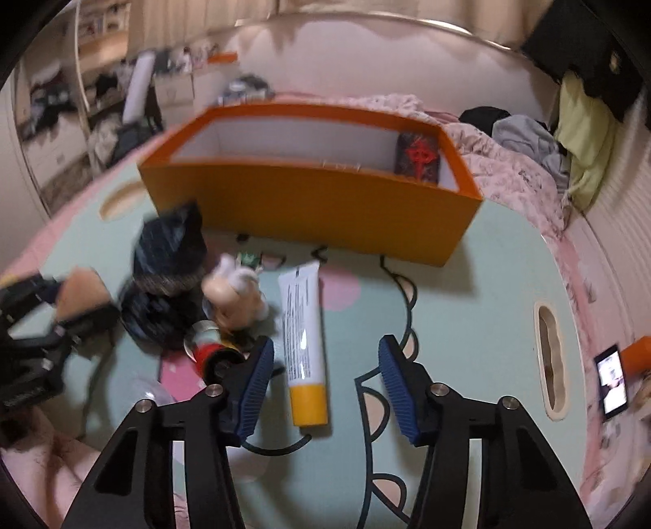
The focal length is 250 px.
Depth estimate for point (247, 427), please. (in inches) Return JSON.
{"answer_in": 2.5}

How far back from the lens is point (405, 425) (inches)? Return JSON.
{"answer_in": 2.9}

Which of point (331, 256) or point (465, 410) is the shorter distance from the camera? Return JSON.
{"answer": "point (465, 410)"}

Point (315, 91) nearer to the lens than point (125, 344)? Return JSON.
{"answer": false}

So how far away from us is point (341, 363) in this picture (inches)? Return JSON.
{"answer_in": 5.2}

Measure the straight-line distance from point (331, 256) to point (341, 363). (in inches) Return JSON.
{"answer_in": 3.0}

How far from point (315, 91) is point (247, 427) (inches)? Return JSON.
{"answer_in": 62.0}

